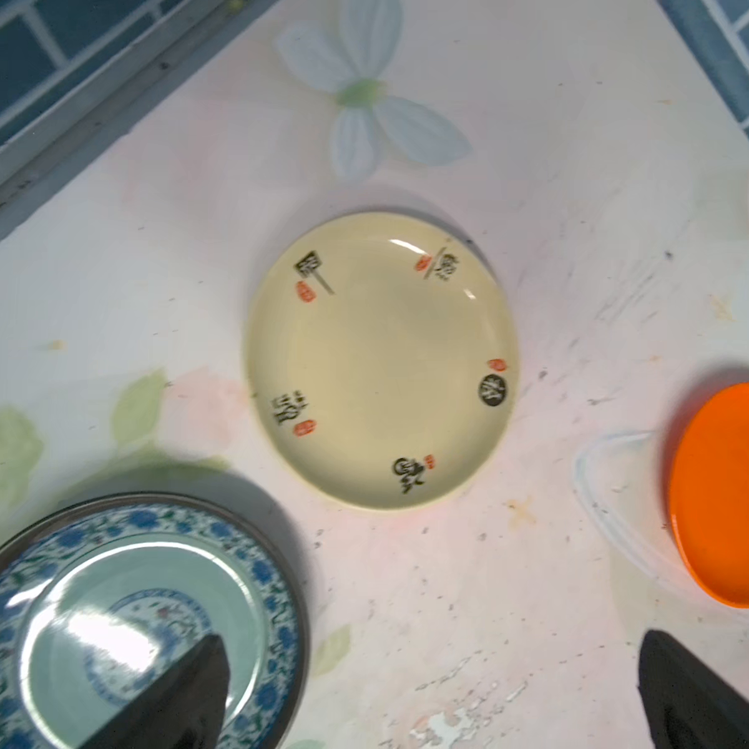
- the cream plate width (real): 155 mm.
